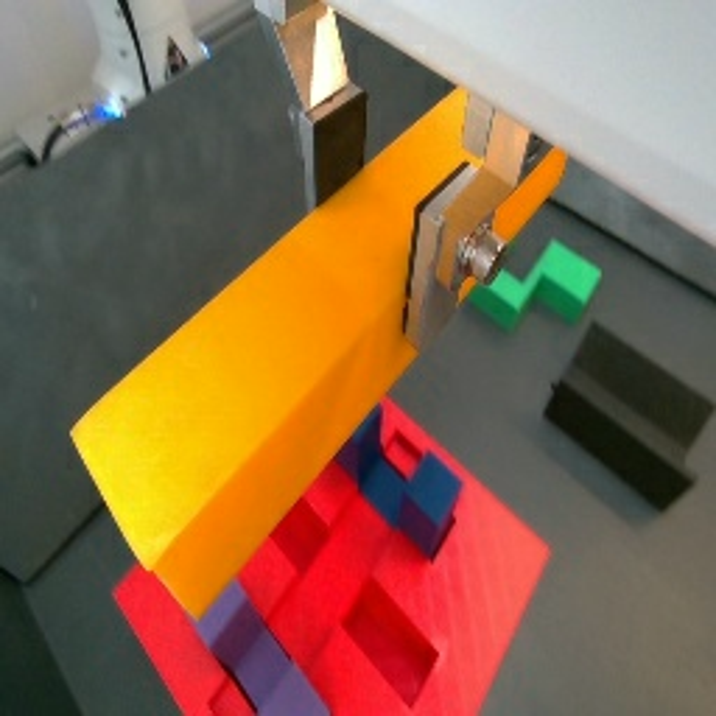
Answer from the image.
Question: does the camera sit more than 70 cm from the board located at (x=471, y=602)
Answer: No.

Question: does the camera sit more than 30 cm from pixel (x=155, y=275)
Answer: Yes.

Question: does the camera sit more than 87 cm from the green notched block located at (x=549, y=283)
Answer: No.

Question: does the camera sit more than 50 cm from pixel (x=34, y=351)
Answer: No.

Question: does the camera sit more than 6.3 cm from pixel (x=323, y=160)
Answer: Yes.

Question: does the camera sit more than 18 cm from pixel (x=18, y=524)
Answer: Yes.

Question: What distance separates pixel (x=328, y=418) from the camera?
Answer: The camera is 13.7 cm from pixel (x=328, y=418).

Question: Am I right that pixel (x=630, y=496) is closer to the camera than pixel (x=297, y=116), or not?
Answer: No.

